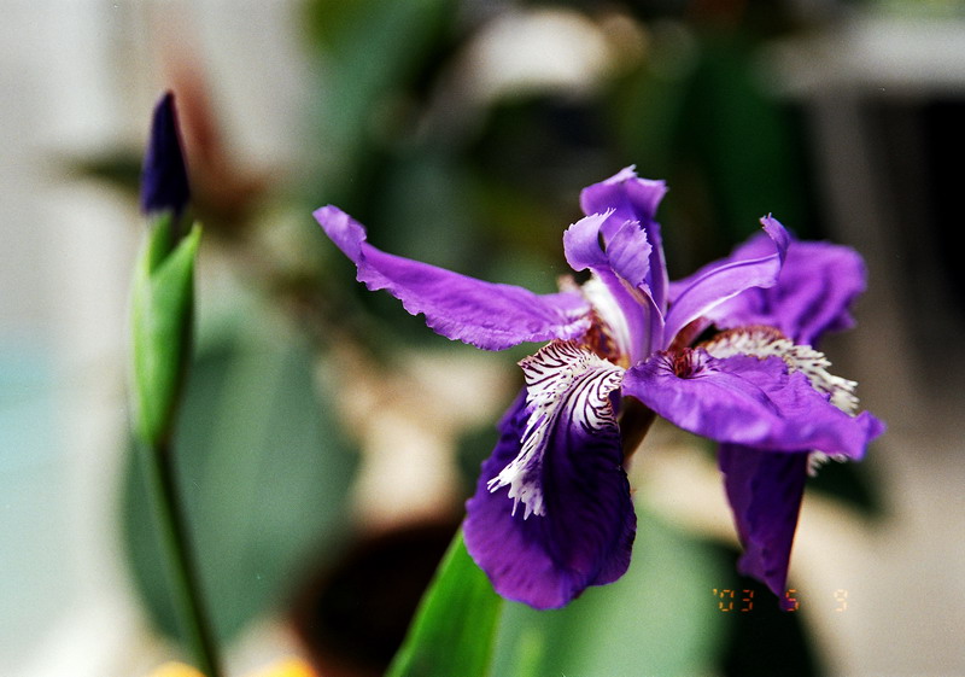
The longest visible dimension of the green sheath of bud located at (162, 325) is 45 millimeters.
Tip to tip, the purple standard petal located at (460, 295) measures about 47 millimeters.
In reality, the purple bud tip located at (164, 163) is 8 millimeters wide.
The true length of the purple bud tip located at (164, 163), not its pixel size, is 23 millimeters.
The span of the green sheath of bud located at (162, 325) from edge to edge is 11 millimeters.
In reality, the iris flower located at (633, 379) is 81 millimeters wide.
